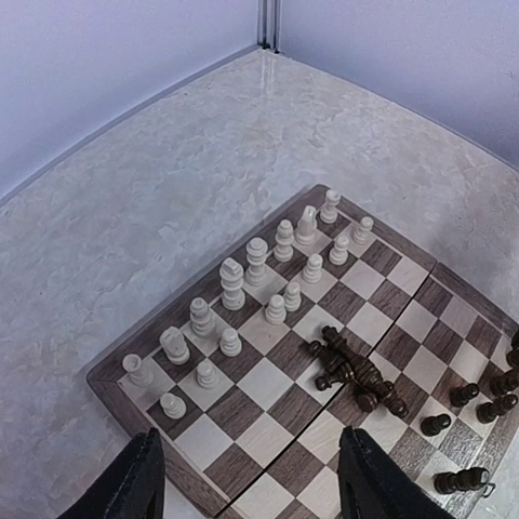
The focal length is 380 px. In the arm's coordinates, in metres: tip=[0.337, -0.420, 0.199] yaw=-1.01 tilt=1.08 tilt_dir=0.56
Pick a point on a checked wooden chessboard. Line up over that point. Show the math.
Checked wooden chessboard: at (252, 446)
Going straight down, the gripper lands at: (249, 480)
Gap right in the picture ≈ 0.002 m
Gap up in the picture ≈ 0.024 m
Picture right, in the arm's axes = (cos(yaw), sin(yaw)) = (cos(-1.01), sin(-1.01)) = (0.532, -0.847)
Picture up, in the arm's axes = (-sin(yaw), cos(yaw)) = (0.847, 0.532)
Move = gap right × picture right + gap up × picture up = 0.002 × (0.532, -0.847) + 0.024 × (0.847, 0.532) = (0.021, 0.011) m
Target = tip + move = (0.337, -0.420) + (0.021, 0.011) = (0.358, -0.409) m
Distance to move = √(0.021² + 0.011²) = 0.024 m
Lined up to begin with (within 0.02 m)? 0.024 ≥ 0.02, so no
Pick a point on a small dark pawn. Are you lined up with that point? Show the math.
Small dark pawn: at (462, 395)
Going straight down, the gripper lands at: (249, 480)
Gap right in the picture ≈ 0.159 m
Gap up in the picture ≈ 0.045 m
Picture right, in the arm's axes = (cos(yaw), sin(yaw)) = (cos(-1.01), sin(-1.01)) = (0.532, -0.847)
Picture up, in the arm's axes = (-sin(yaw), cos(yaw)) = (0.847, 0.532)
Move = gap right × picture right + gap up × picture up = 0.159 × (0.532, -0.847) + 0.045 × (0.847, 0.532) = (0.123, -0.111) m
Target = tip + move = (0.337, -0.420) + (0.123, -0.111) = (0.460, -0.531) m
Distance to move = √(0.123² + (-0.111)²) = 0.166 m
Lined up (within 0.02 m)? 0.166 ≥ 0.02, so no
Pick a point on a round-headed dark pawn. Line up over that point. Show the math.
Round-headed dark pawn: at (433, 426)
Going straight down, the gripper lands at: (249, 480)
Gap right in the picture ≈ 0.131 m
Gap up in the picture ≈ 0.025 m
Picture right, in the arm's axes = (cos(yaw), sin(yaw)) = (cos(-1.01), sin(-1.01)) = (0.532, -0.847)
Picture up, in the arm's axes = (-sin(yaw), cos(yaw)) = (0.847, 0.532)
Move = gap right × picture right + gap up × picture up = 0.131 × (0.532, -0.847) + 0.025 × (0.847, 0.532) = (0.091, -0.098) m
Target = tip + move = (0.337, -0.420) + (0.091, -0.098) = (0.428, -0.518) m
Distance to move = √(0.091² + (-0.098)²) = 0.134 m
Lined up to begin with (within 0.02 m)? 0.134 ≥ 0.02, so no
